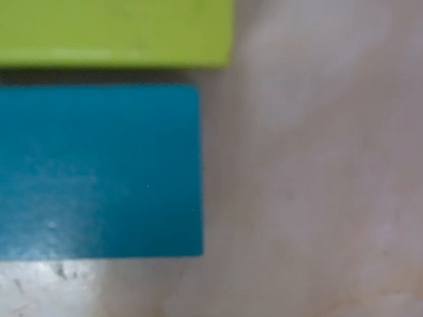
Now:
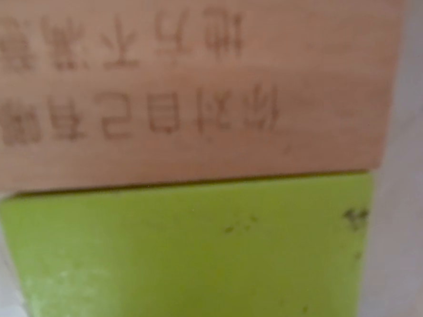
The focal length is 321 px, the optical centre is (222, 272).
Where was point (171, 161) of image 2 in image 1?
out of view
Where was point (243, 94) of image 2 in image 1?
out of view
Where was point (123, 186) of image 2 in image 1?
out of view
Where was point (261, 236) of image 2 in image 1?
out of view
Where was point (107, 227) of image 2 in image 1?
out of view
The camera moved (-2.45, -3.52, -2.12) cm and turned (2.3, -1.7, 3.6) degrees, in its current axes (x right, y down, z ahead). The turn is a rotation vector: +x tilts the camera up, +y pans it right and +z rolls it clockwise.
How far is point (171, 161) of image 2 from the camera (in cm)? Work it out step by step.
In image 1: out of view, so can't triangulate
Depth ≈ 4.9 cm
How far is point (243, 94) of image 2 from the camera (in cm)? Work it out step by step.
In image 1: out of view, so can't triangulate
Depth ≈ 4.5 cm
